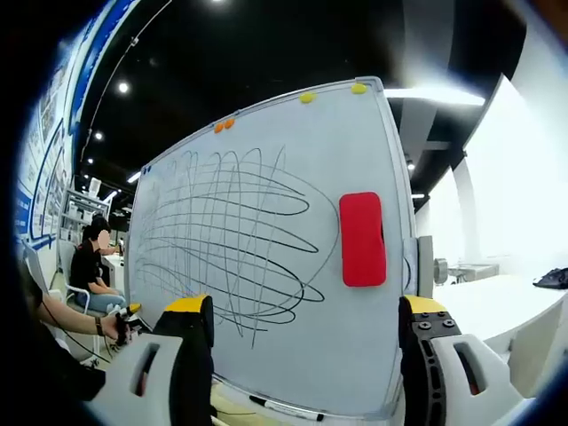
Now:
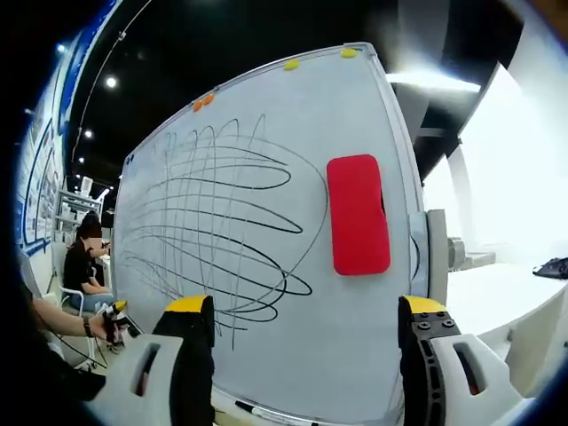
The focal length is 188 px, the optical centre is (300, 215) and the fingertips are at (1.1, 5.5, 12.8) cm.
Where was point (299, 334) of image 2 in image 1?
[312, 334]
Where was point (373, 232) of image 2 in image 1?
[373, 254]
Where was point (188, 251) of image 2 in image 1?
[214, 263]
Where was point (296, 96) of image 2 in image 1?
[313, 131]
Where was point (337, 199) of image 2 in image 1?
[347, 227]
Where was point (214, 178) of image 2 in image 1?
[239, 201]
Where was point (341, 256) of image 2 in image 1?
[348, 271]
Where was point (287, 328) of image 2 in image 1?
[302, 330]
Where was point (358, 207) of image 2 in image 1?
[363, 234]
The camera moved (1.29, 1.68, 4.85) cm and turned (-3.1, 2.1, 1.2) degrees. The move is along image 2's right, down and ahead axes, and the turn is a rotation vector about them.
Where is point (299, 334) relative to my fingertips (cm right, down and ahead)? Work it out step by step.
Match in image 1: (312, 334)
Lens distortion: too large to triangulate
Estimated depth ≈ 18.0 cm
Right of the camera ≈ -0.1 cm
Down from the camera ≈ 13.3 cm
Offset = (right, down, depth) − fingertips = (-0.1, 13.3, 18.0) − (1.1, 5.5, 12.8) = (-1.2, 7.8, 5.2) cm
Between the fingers? no
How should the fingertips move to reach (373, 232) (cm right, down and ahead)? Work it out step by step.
Match in image 1: (373, 254)
Lens distortion: too large to triangulate
Estimated depth ≈ 15.8 cm
Right of the camera ≈ 6.5 cm
Down from the camera ≈ 1.5 cm
Offset = (right, down, depth) − fingertips = (6.5, 1.5, 15.8) − (1.1, 5.5, 12.8) = (5.4, -4.0, 3.0) cm
Between the fingers? no
